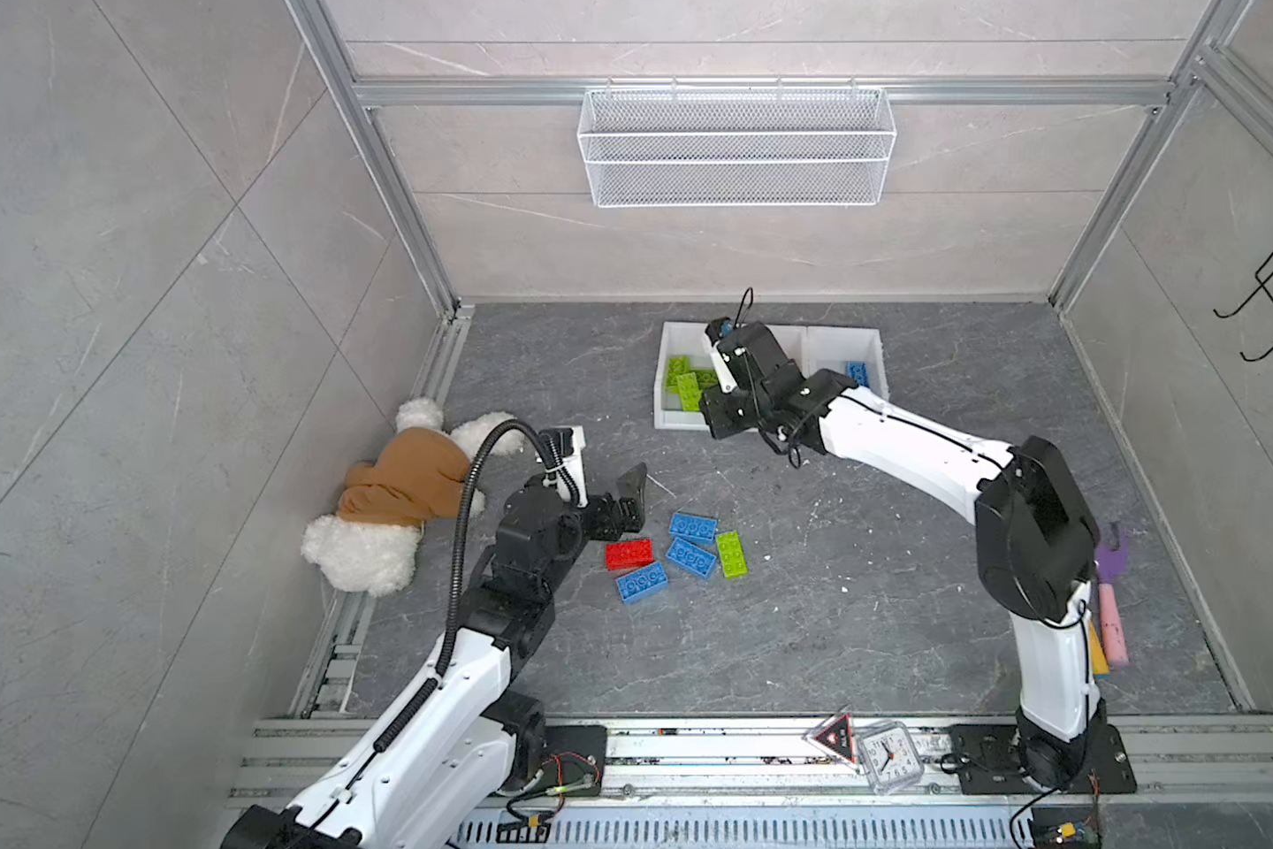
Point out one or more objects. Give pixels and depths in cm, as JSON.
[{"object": "blue lego brick", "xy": [685, 555], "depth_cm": 89.2}, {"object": "red lego brick", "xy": [620, 554], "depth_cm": 89.3}, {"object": "green lego brick upright", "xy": [733, 556], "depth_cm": 90.4}, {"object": "blue lego brick", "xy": [633, 587], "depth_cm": 87.2}, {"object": "white brown plush toy", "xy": [409, 487], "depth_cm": 88.7}, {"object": "blue lego brick", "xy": [704, 530], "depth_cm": 91.8}]
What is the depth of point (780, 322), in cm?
121.0
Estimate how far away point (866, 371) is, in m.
1.10
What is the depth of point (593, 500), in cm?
72.6
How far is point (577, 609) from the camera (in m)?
0.87
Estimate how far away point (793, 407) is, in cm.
66.0
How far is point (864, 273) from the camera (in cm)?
122.4
